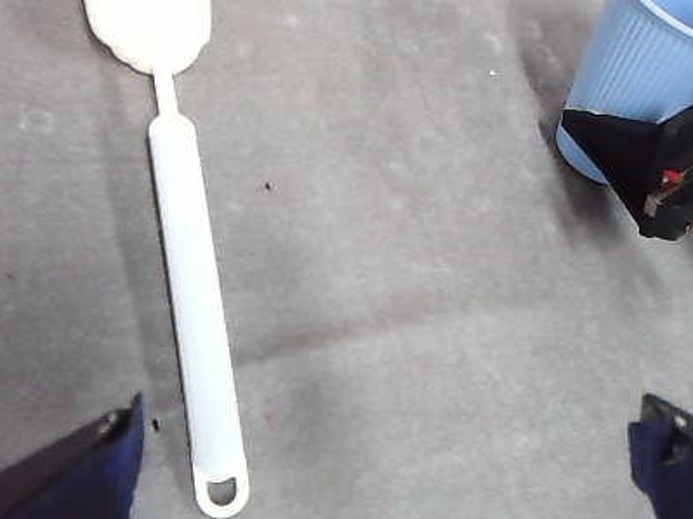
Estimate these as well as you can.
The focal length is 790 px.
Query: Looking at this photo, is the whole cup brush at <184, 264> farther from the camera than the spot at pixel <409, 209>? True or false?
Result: false
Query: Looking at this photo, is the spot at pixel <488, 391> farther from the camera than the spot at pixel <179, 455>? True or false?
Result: true
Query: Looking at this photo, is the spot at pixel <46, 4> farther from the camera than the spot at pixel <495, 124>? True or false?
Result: false
